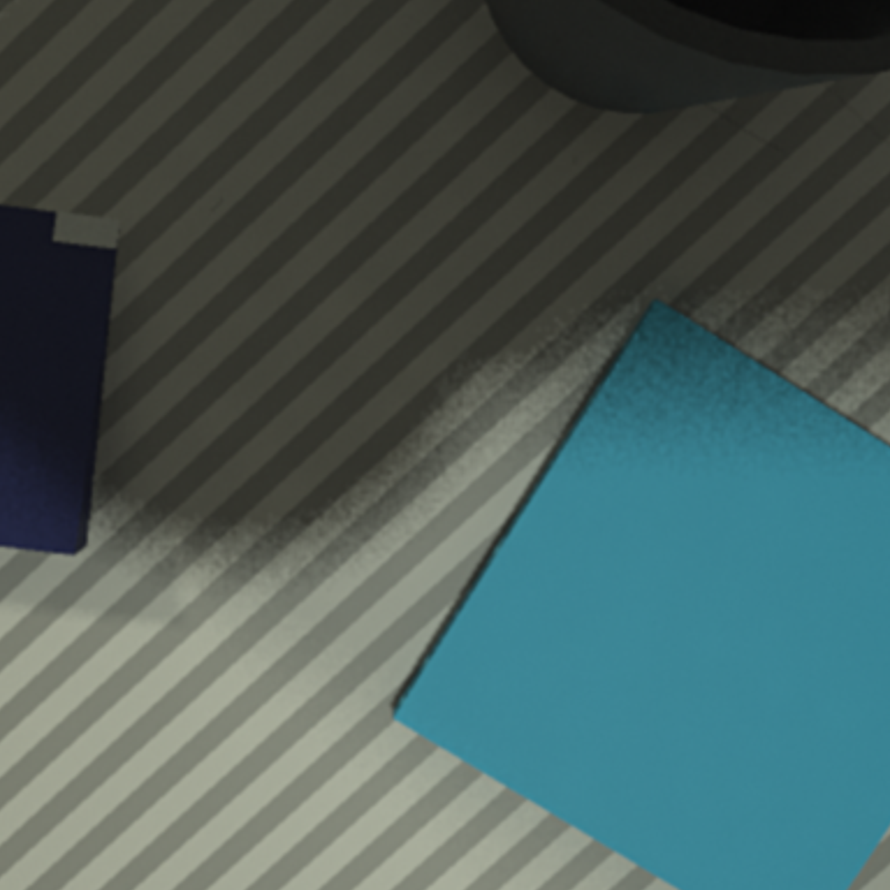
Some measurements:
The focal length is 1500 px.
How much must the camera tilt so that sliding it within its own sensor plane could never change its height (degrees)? 5°
